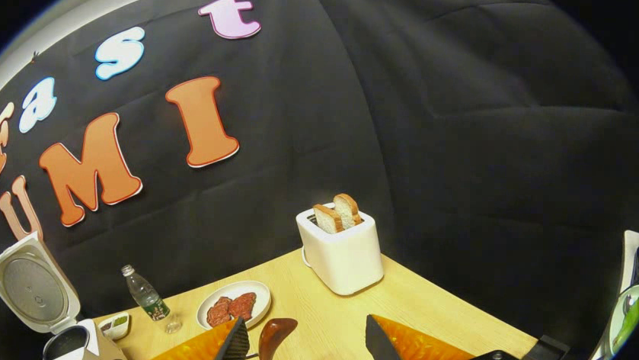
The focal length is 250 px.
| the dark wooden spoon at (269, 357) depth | 0.174 m. |
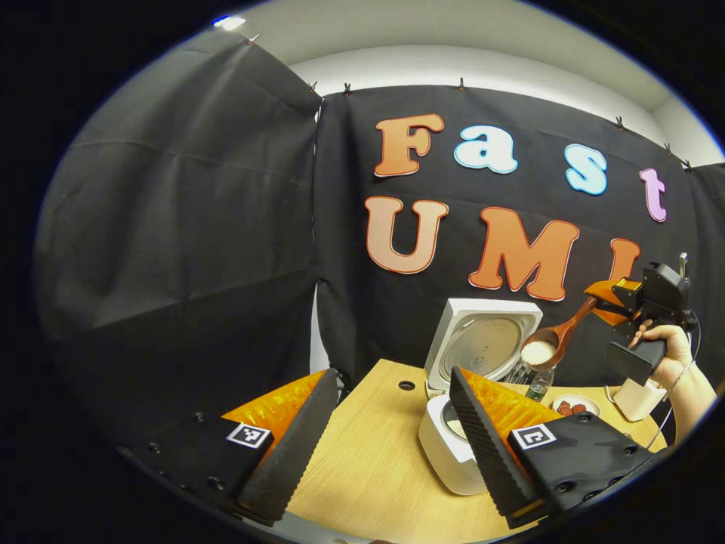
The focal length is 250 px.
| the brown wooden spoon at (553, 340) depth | 0.284 m. |
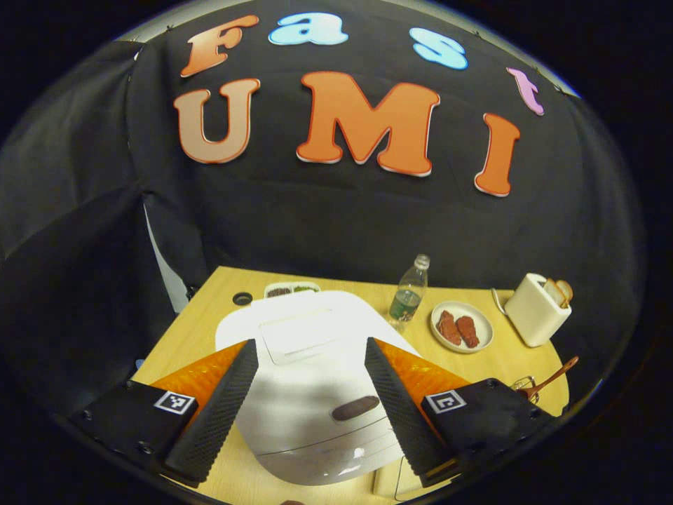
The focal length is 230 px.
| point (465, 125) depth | 0.448 m. |
